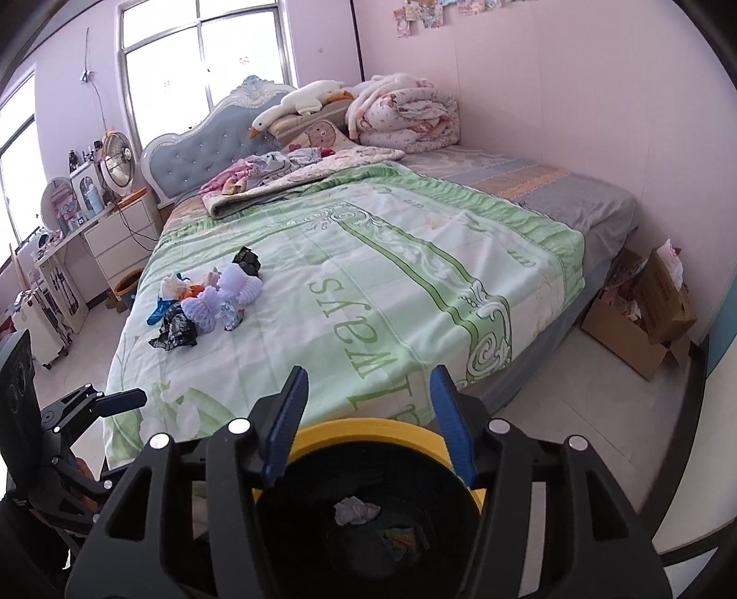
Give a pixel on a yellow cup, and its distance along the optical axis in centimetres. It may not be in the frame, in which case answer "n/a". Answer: n/a
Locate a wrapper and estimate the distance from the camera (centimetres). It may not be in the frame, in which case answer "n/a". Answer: [401, 537], 33cm
